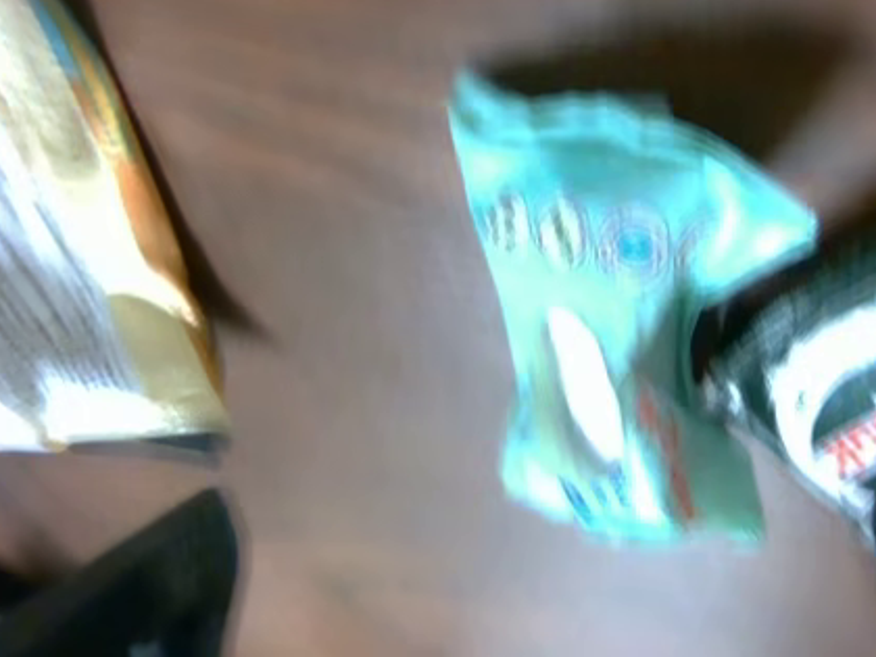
Prompt: In gripper-forward terms, how far away is the green packet located at (x=630, y=217) from the tips? Reply in plain English.
Response: Measured along the approach axis, the fingertips are short of the green packet located at (x=630, y=217) by 4.7 cm.

Prompt: how much do we shift the wrist sideways to center the fingers on the green packet located at (x=630, y=217)
Reply in plain English.
Response: The arm's lateral step to align the jaws with the green packet located at (x=630, y=217) is 1.8 cm right.

Prompt: In the image, to point at the green packet located at (x=630, y=217), up or down for the end effector? Reply in plain English.
Response: Judging by the wrist camera, the tool tip reaches alignment with the green packet located at (x=630, y=217) by moving up.

